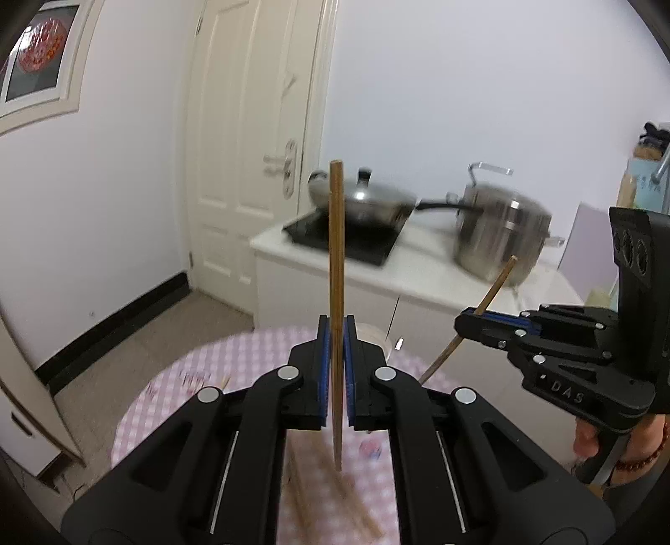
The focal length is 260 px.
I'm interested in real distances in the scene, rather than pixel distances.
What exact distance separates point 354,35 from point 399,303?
100.2 cm

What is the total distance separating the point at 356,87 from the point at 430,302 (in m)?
0.82

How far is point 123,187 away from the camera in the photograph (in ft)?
3.38

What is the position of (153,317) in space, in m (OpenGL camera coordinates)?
(-1.179, -0.376, -1.331)

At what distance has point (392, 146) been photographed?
34.94 inches

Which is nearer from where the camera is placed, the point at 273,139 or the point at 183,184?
the point at 273,139

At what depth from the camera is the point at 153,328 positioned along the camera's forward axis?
1.25 meters

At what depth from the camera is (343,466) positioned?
0.831 ft

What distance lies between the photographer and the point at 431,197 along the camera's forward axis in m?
0.90

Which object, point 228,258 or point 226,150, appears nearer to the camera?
point 226,150

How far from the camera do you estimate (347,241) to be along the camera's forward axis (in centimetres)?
64.4

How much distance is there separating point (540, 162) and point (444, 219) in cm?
45.8

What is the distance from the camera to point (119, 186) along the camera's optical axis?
100.5 centimetres

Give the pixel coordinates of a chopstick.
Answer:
[336,260]

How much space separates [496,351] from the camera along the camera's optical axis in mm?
500

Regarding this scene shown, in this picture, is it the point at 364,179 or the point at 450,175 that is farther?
the point at 450,175

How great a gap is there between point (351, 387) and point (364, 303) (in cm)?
52.3

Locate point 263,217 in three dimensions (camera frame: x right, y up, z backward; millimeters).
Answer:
(-364, 202, -1226)

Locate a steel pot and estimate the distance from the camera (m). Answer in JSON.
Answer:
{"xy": [498, 239], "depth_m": 0.560}
